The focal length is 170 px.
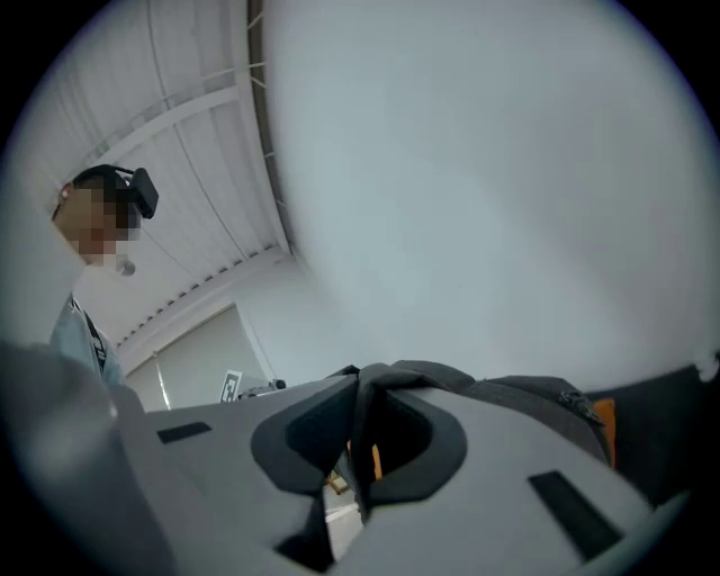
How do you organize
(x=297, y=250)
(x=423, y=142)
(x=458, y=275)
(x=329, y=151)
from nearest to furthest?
(x=423, y=142)
(x=458, y=275)
(x=329, y=151)
(x=297, y=250)

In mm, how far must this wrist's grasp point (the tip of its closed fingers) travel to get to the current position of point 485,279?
377

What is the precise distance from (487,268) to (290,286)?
7.350ft

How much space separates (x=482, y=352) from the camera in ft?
1.386

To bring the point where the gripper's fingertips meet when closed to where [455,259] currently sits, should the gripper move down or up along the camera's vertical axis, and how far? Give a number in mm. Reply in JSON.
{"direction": "up", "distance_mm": 129}

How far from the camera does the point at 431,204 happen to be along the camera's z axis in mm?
367

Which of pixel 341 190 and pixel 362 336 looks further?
pixel 362 336

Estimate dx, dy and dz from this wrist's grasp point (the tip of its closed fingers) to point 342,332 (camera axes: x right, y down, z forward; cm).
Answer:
(-20.2, 46.5, 192.3)

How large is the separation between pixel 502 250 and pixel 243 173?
2.054m

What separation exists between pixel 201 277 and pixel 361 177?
8.366ft

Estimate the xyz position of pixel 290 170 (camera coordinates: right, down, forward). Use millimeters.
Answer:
(-526, -913, 1092)

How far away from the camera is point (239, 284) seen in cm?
211.4

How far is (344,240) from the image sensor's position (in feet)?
2.916

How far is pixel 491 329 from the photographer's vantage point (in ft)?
1.210

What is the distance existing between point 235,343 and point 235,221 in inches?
60.58

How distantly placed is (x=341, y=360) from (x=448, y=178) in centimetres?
195.5

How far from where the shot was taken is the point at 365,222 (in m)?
0.647

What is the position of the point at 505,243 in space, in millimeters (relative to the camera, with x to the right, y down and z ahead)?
(279, -89, 262)

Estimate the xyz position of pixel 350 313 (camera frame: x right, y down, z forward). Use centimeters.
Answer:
(-8.2, 20.6, 148.3)

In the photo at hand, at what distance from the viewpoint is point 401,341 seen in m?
0.874

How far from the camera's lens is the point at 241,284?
212.3 cm

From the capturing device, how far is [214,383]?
1.666 m

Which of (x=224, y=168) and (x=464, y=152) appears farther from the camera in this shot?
(x=224, y=168)

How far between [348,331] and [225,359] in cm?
168.3

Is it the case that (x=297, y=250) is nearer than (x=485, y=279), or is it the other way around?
(x=485, y=279)

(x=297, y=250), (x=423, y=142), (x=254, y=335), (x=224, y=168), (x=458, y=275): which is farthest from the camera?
(x=297, y=250)

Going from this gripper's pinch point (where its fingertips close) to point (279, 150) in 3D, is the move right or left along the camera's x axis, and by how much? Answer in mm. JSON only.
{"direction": "left", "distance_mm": 644}
